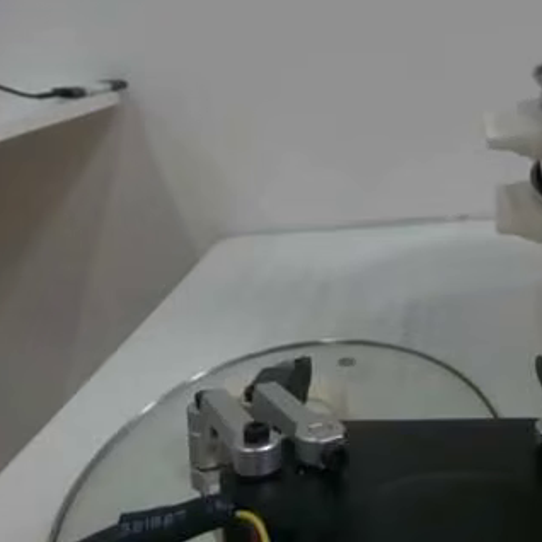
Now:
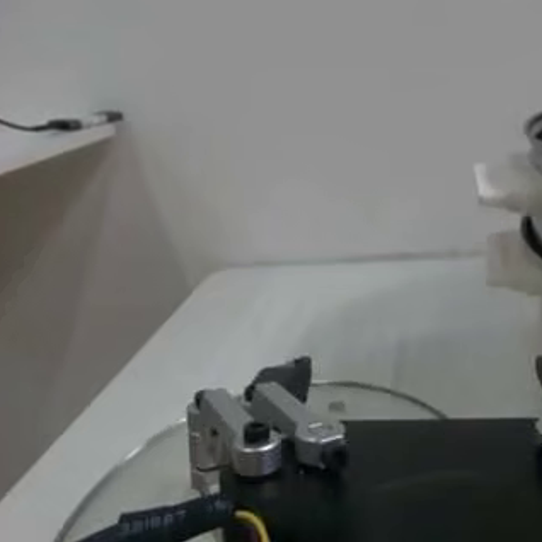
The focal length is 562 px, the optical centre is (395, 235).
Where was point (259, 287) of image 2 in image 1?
[267, 253]
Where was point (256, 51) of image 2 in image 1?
[259, 14]
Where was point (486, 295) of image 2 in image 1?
[495, 256]
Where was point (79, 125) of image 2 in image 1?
[83, 92]
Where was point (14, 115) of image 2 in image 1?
[18, 82]
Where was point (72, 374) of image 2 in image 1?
[84, 344]
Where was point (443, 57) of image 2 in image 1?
[449, 14]
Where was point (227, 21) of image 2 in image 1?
out of view
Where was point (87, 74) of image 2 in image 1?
[89, 41]
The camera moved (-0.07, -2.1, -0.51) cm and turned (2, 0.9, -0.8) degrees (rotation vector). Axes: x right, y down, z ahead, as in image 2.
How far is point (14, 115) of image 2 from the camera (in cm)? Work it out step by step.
Match in image 1: (18, 82)
Lens distortion: too large to triangulate
Depth ≈ 72.4 cm
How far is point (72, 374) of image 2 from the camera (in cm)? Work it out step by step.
Match in image 1: (84, 344)
Lens distortion: small
Corrected for the turn = (84, 344) rotated by (-2, -0.9, 0.8) degrees = (68, 361)
Shift in y = 361 − 374 = -13 px
Pixels from centre = 361 − 235 = 126 px
Depth = (focal length × move down − pixels from centre × move ahead) ÷ shift = (562 × (-2.1) − 126 × (-0.51)) ÷ (-13) = (-1180.2 − (-64.26)) ÷ (-13) = -1115.94 ÷ (-13) = 85.8 cm
